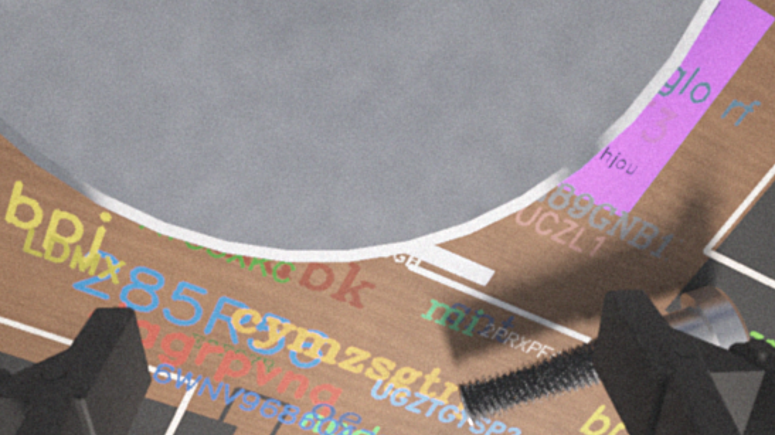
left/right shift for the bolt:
Right: 2.9in
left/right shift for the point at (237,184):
Left: 1.3in
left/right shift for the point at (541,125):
Right: 1.7in
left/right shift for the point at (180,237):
Left: 1.8in
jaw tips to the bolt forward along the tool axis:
1.8in
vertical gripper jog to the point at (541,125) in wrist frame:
Up: 1.7in
